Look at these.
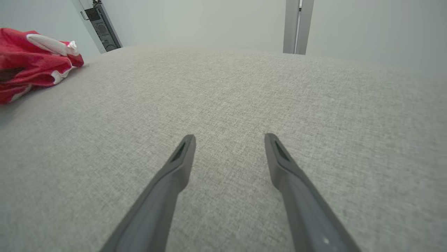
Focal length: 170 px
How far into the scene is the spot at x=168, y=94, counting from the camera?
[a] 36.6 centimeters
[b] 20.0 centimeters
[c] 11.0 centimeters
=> [b] 20.0 centimeters
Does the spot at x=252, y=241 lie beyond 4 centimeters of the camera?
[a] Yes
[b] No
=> [a] Yes
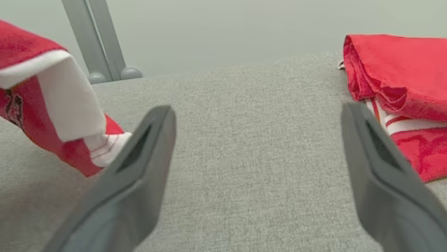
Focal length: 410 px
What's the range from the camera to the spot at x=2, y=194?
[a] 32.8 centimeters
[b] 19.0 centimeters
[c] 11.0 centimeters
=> [a] 32.8 centimeters
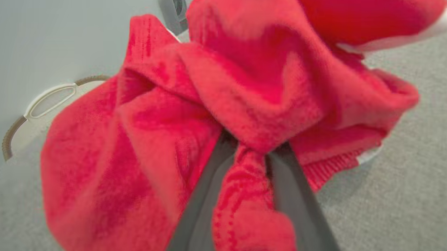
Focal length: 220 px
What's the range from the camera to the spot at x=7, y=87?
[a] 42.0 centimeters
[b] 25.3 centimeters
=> [a] 42.0 centimeters
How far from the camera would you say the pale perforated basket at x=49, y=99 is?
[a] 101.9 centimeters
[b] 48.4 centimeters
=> [b] 48.4 centimeters
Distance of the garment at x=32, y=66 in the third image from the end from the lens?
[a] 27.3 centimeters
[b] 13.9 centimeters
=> [a] 27.3 centimeters
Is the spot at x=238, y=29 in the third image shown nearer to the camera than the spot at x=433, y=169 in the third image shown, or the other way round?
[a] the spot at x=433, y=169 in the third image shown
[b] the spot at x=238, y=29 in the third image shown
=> [b] the spot at x=238, y=29 in the third image shown
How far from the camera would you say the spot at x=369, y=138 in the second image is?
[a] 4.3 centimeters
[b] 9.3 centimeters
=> [b] 9.3 centimeters
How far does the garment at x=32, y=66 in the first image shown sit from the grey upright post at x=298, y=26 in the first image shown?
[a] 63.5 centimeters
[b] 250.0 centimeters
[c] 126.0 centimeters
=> [a] 63.5 centimeters
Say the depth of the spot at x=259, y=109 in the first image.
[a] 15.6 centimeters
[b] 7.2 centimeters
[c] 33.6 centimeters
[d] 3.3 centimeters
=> [a] 15.6 centimeters
